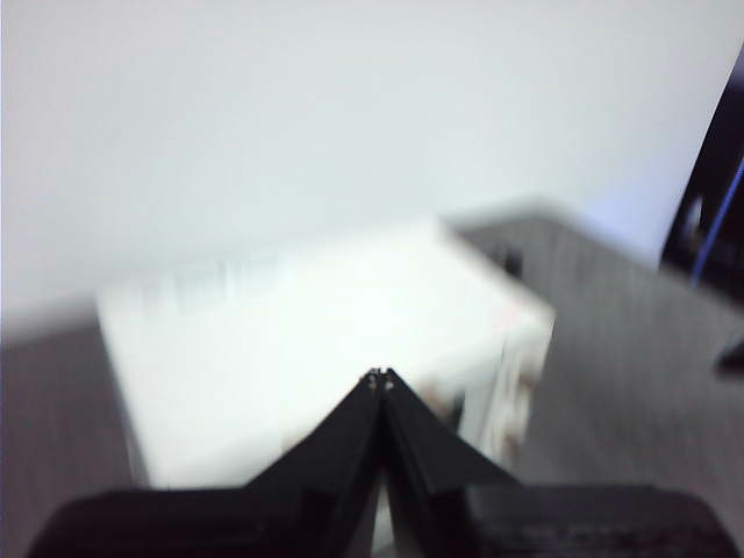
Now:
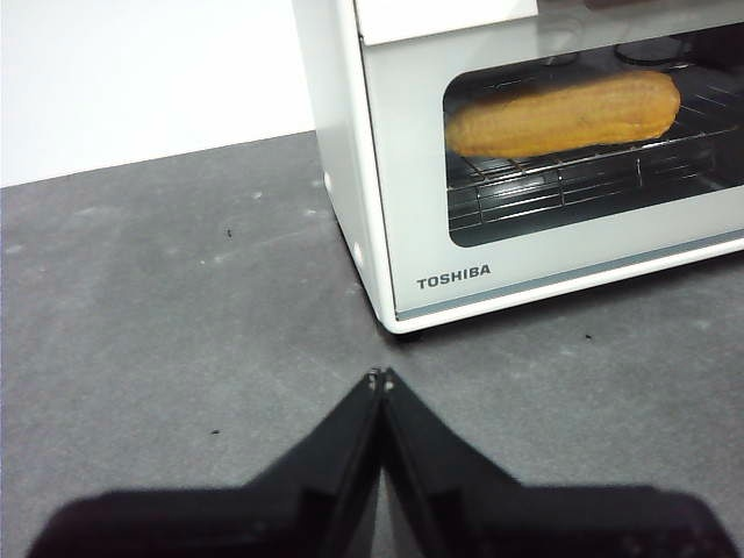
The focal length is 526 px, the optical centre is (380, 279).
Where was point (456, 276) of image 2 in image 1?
out of view
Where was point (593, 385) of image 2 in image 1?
out of view
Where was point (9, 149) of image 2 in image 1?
out of view
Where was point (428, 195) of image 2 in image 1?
hidden
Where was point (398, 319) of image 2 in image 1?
out of view
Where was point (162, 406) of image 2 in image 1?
out of view
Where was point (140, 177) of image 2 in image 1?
out of view
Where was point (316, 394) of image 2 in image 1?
out of view
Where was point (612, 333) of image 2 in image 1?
out of view
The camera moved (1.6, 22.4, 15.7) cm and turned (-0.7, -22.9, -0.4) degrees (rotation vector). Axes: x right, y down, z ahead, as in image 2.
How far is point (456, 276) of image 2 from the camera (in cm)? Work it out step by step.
In image 1: out of view, so can't triangulate
Depth by eye: about 28.1 cm
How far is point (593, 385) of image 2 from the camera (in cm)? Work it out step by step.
In image 1: out of view, so can't triangulate
Depth by eye: about 27.6 cm
